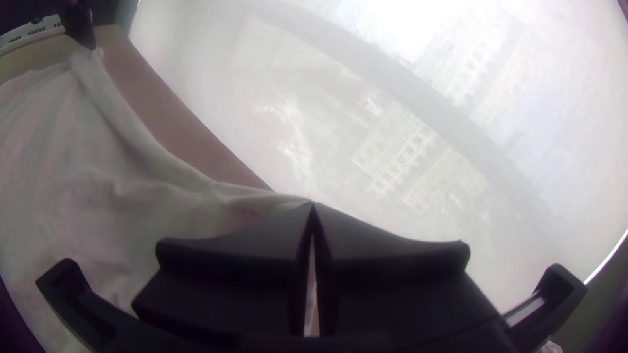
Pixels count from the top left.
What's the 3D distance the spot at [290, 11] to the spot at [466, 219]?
Around 556 mm.
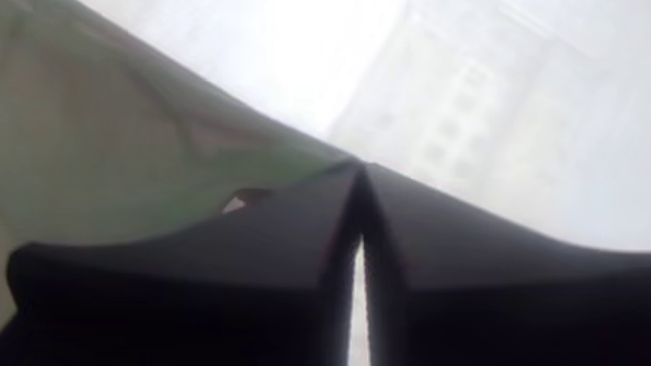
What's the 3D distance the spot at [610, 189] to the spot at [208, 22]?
Around 516 mm.
